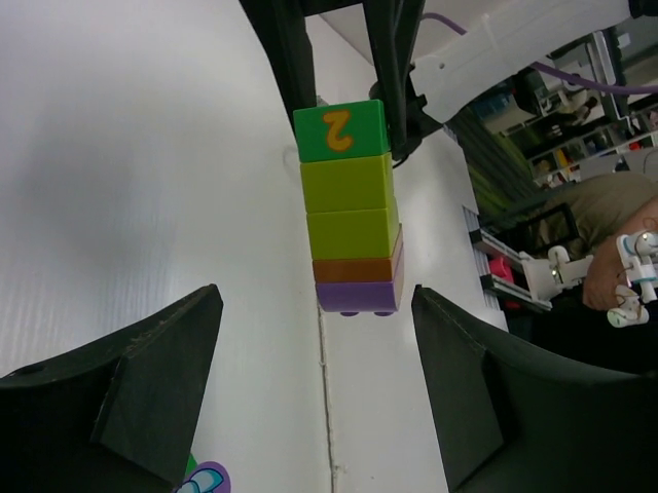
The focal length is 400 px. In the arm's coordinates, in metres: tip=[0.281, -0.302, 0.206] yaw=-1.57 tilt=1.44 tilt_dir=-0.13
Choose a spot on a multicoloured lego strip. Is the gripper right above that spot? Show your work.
Multicoloured lego strip: pixel (350, 211)
Spot straight below the gripper: (115, 379)
Gap right in the image ≈ 0.002 m
Gap up in the image ≈ 0.030 m
Image right, in the arm's axes = (cos(yaw), sin(yaw)) = (cos(-1.57), sin(-1.57)) = (0.001, -1.000)
Image up, in the arm's axes = (-sin(yaw), cos(yaw)) = (1.000, 0.001)
Move = gap right * image right + gap up * image up = 0.002 * (0.001, -1.000) + 0.030 * (1.000, 0.001) = (0.030, -0.002) m
Target = tip + move = (0.281, -0.302) + (0.030, -0.002) = (0.311, -0.304) m
Length of the move = sqrt(0.030^2 + (-0.002)^2) = 0.030 m
Lined up (within 0.02 m)? 0.030 >= 0.02, so no
